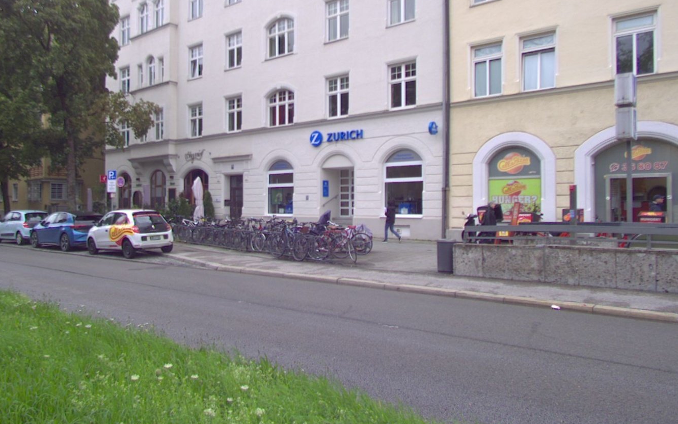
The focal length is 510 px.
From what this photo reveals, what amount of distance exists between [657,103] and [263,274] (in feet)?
42.9

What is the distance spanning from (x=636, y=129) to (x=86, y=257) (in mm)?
16866

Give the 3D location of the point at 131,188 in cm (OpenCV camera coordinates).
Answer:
(-1402, -151, 3305)

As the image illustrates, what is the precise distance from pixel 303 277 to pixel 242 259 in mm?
4008

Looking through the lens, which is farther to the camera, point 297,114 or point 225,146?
point 225,146

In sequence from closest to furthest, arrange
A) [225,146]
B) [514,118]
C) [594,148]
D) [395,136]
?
[594,148] < [514,118] < [395,136] < [225,146]

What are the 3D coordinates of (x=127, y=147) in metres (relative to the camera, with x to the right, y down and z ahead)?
(-14.02, -4.13, 32.33)

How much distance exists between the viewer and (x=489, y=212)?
55.8 feet

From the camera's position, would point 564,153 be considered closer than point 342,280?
No

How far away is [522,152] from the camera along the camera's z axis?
18986 millimetres

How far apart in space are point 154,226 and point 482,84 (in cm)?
1303

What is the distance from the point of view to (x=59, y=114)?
23535 millimetres

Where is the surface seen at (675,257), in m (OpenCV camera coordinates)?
(5.57, 0.72, 9.17)

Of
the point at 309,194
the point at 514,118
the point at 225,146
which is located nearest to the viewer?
the point at 514,118

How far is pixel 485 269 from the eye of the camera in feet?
36.0

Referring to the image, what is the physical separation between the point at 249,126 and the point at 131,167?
35.6ft

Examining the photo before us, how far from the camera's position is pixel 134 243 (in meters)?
15.8

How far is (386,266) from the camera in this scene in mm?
13514

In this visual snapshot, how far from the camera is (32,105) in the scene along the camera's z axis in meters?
21.5

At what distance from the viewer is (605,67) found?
17283 millimetres

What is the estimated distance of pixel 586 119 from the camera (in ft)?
57.7

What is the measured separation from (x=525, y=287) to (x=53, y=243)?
17.4 meters
